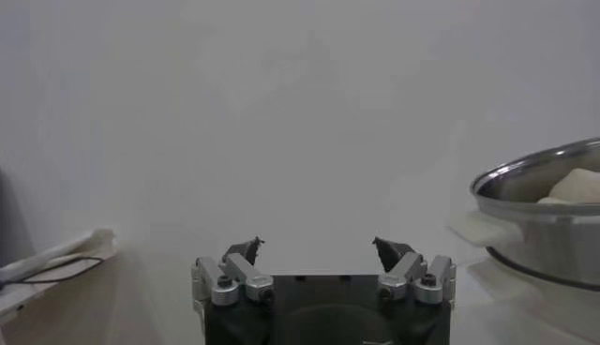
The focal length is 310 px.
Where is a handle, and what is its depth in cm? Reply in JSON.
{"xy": [482, 229], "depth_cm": 32.2}
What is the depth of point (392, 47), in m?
0.584
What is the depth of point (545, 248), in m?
0.276
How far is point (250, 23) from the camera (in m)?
0.584
